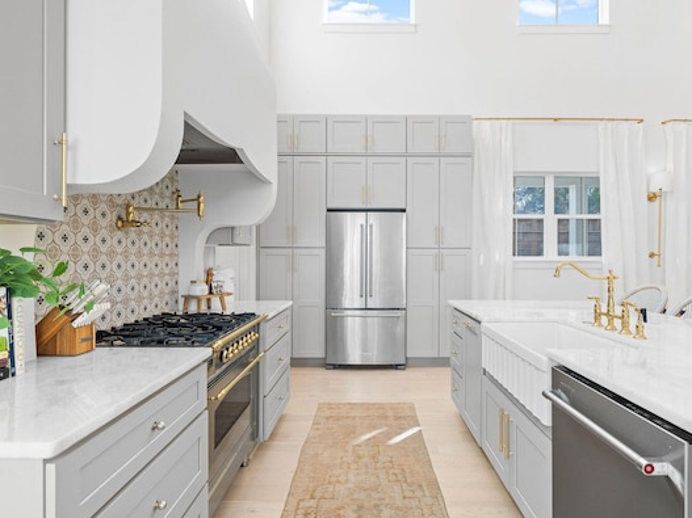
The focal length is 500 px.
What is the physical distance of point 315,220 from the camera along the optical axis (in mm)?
5460

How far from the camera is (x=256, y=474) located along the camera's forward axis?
9.05ft

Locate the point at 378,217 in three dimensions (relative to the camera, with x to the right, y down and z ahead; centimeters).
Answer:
(35, -45, 531)

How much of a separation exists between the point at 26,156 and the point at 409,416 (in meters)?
3.11

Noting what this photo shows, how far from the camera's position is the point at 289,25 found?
6.09m

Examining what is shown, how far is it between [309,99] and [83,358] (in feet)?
16.4

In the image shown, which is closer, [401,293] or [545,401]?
[545,401]

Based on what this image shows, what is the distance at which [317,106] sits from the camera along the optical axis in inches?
239

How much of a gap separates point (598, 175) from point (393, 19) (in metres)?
3.14

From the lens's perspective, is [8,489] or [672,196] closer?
[8,489]

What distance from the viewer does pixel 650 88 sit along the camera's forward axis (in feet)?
19.3

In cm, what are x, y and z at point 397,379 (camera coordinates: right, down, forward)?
(51, 119, 488)

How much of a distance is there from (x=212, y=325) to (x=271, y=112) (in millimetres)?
1559

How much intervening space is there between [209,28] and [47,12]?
0.65 meters

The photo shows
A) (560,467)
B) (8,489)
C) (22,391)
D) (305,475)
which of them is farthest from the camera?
(305,475)

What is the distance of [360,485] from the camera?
2.59m

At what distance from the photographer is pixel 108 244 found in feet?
7.76

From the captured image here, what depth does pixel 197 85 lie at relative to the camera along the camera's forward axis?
180 cm

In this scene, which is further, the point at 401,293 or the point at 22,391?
the point at 401,293

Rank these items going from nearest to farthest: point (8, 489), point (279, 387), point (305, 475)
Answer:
point (8, 489) < point (305, 475) < point (279, 387)

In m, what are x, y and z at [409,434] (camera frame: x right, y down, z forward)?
(0.43, 1.19, 3.34)

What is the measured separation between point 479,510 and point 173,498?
1484 millimetres

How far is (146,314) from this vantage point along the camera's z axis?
274 centimetres
